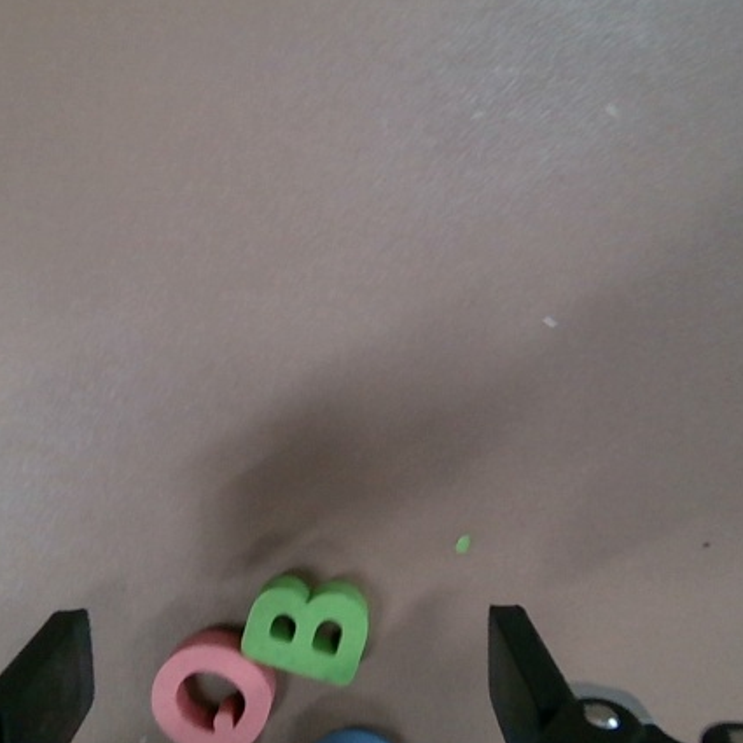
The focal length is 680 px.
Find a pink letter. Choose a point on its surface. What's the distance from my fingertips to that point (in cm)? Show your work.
Where the fingertips would meet: pixel (289, 619), depth ~ 16.4 cm
Pink letter: pixel (222, 733), depth ~ 18.2 cm
Ahead = object depth - fingertip depth = 18.2 - 16.4 = 1.8 cm
Right of the fingertips ~ -1.9 cm
Down from the fingertips ~ 3.8 cm
Straight-line distance = sqrt(ahead**2 + right**2 + down**2) = sqrt(1.8**2 + (-1.9)**2 + 3.8**2) = 4.6 cm
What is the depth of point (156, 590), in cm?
18.6
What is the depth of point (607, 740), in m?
0.098
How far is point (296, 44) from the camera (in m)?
0.163
